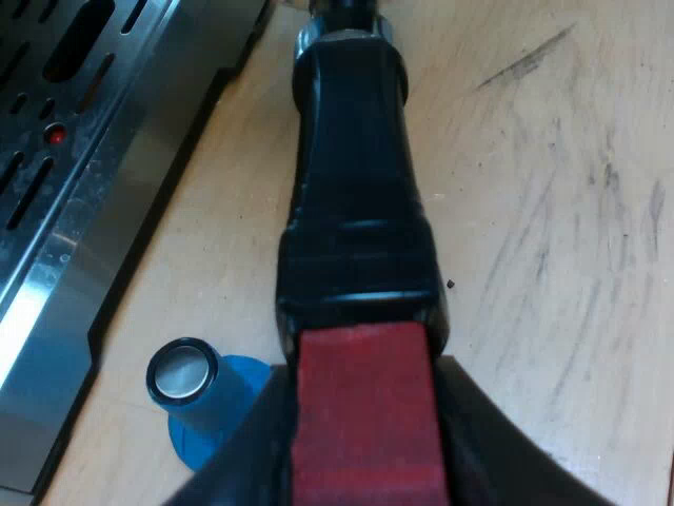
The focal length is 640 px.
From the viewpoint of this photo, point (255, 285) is 0.302m away.
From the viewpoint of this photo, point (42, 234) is 0.260m away.
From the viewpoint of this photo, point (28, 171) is 0.274m away.
